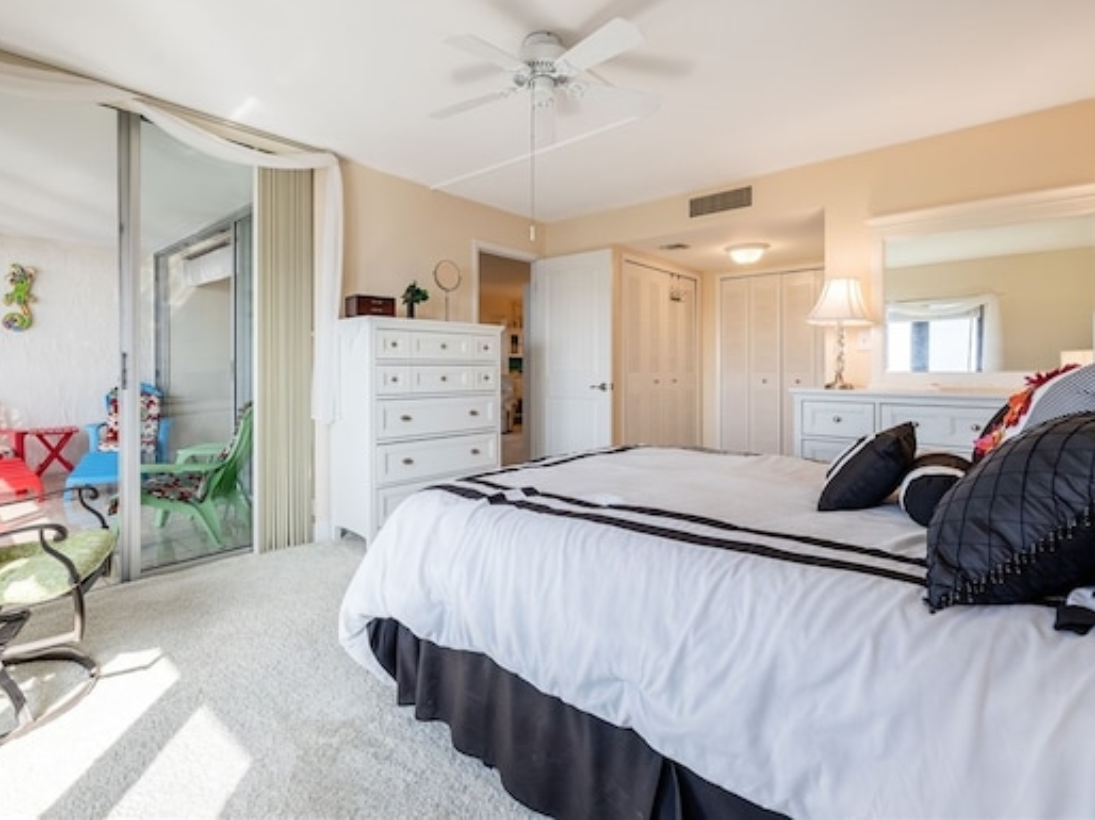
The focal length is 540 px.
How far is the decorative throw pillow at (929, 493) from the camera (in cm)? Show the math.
Edges: (957, 455), (910, 519)
Actual size ≈ 20.4 cm
Size in the image = √((957 - 910)² + (519 - 455)²) = 79 px
Distance = focal length × actual size / size in the image = 540 × 20.4 / 79 = 139.4 cm
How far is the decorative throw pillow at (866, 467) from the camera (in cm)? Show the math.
Edges: (817, 510), (915, 425)
Actual size ≈ 36.4 cm
Size in the image = √((915 - 817)² + (510 - 425)²) = 130 px
Distance = focal length × actual size / size in the image = 540 × 36.4 / 130 = 151.2 cm
